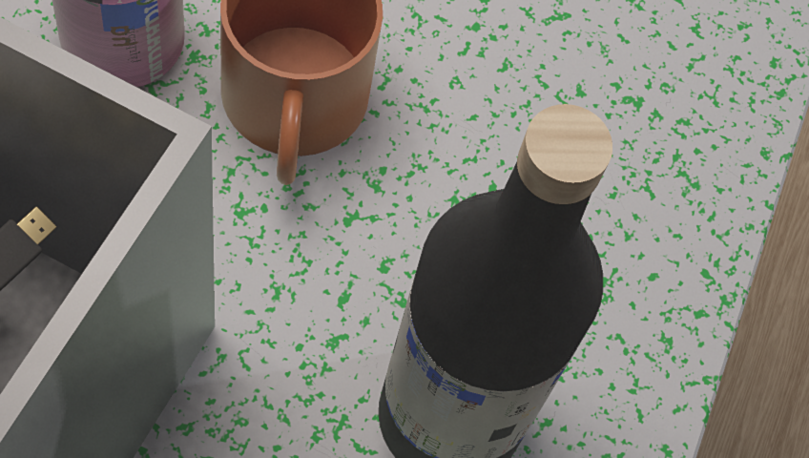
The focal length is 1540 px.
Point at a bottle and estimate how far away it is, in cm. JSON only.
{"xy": [500, 300], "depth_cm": 58.9}
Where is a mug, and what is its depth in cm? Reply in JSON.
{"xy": [298, 51], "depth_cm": 86.9}
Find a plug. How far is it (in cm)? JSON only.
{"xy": [21, 243], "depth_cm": 64.5}
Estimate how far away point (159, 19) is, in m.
0.800
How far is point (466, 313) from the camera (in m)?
0.601
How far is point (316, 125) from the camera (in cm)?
81.7
